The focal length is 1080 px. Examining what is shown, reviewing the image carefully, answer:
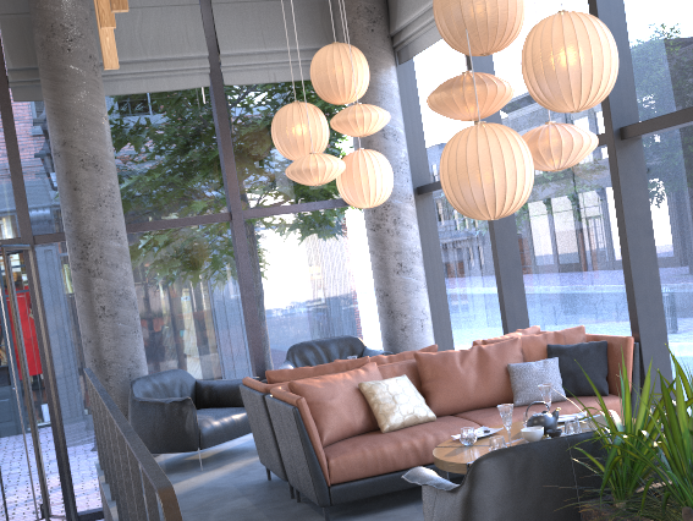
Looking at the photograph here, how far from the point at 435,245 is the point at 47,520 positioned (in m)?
4.22

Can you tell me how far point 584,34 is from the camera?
4954 millimetres

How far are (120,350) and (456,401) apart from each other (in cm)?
367

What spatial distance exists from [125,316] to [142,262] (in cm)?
89

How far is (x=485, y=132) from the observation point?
16.9ft

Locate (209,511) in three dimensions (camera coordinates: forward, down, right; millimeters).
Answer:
(6955, 1596, -864)

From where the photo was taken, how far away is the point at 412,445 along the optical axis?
20.3ft

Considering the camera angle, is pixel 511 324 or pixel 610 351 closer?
pixel 610 351

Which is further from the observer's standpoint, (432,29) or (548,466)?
(432,29)

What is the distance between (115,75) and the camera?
998 cm

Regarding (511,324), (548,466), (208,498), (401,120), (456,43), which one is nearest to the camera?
(548,466)

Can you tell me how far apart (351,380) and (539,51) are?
252 cm

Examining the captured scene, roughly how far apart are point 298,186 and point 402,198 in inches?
76.9

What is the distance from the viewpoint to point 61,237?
32.4 feet

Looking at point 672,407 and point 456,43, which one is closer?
point 672,407

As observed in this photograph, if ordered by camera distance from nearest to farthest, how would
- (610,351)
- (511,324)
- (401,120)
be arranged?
(610,351)
(511,324)
(401,120)

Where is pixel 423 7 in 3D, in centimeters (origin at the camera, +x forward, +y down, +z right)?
(929, -215, 66)

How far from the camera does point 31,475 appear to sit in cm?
1015

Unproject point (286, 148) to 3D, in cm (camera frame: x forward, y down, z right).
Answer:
(883, -89, -47)

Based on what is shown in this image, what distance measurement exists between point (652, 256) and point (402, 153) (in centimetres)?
386

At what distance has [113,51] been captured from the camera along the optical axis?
7935 millimetres

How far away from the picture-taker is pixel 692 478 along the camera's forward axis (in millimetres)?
3044

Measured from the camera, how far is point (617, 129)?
6.64 metres
